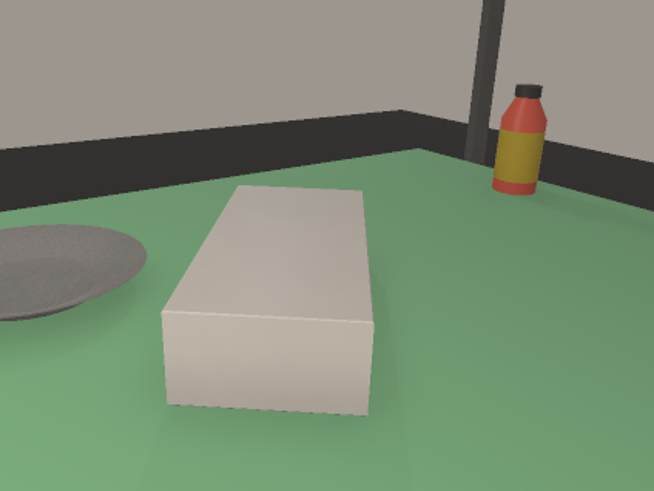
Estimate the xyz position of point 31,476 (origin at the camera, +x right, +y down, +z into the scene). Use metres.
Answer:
(-0.135, 0.106, 0.277)

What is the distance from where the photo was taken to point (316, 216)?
45.4 centimetres

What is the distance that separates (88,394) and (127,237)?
193mm

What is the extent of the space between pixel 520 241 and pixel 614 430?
280 mm

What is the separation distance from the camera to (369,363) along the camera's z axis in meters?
0.316

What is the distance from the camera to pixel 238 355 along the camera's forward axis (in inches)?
12.48

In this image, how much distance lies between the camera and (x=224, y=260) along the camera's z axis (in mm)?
372

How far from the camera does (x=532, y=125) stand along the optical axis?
0.702m

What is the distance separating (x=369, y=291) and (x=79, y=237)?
29.3 cm

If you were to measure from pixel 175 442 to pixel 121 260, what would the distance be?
0.698 ft

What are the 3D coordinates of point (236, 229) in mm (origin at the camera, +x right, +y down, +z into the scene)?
(-63, -11, 423)

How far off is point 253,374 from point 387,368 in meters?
0.092

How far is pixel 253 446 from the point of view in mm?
303

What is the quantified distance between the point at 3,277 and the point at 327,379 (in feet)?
0.943

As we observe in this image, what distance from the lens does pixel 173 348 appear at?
316mm

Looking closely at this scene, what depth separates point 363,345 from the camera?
1.024ft

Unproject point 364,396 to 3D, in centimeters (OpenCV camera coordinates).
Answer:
(2.0, 8.0, 32.4)

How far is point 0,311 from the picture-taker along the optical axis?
410 mm
